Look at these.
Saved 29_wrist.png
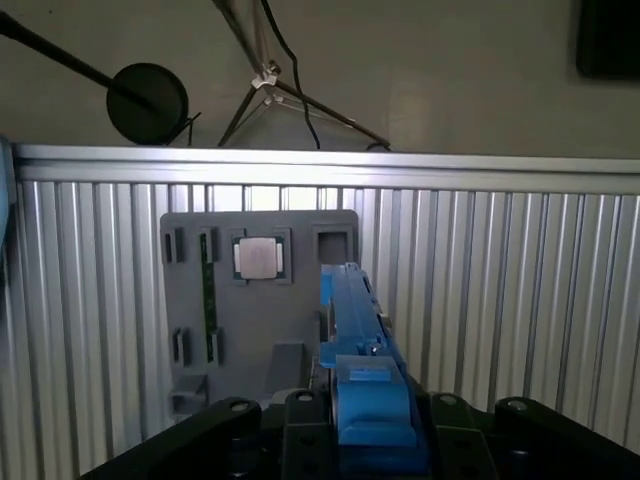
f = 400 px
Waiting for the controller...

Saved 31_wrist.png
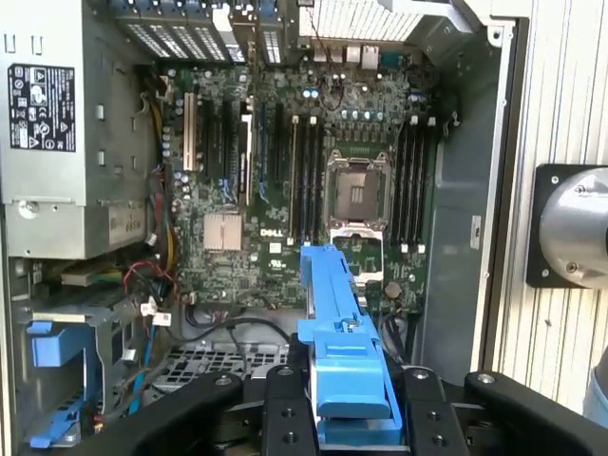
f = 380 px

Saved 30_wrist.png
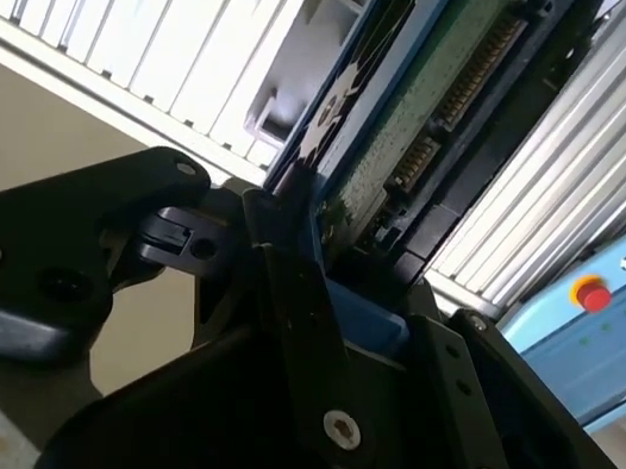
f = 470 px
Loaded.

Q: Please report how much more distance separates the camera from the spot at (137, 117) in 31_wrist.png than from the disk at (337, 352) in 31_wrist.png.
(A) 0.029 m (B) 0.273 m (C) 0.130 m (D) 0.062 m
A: (B)
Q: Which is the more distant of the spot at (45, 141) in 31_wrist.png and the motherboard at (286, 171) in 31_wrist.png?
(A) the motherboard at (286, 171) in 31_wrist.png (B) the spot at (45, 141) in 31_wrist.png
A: (A)
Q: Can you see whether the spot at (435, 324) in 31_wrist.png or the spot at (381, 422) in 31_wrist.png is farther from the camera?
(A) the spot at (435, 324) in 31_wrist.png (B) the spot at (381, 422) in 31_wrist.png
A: (A)
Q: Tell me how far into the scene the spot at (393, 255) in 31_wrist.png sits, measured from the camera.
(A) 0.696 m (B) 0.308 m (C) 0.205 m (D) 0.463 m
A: (D)
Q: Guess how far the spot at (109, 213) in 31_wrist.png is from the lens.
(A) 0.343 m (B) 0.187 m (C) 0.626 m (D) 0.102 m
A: (A)
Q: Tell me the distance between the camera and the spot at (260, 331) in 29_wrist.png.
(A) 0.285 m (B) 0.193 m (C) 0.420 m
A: (C)
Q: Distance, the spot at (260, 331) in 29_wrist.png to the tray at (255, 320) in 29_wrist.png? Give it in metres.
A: 0.013 m
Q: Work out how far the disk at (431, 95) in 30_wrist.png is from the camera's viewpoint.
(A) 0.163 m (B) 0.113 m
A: (B)
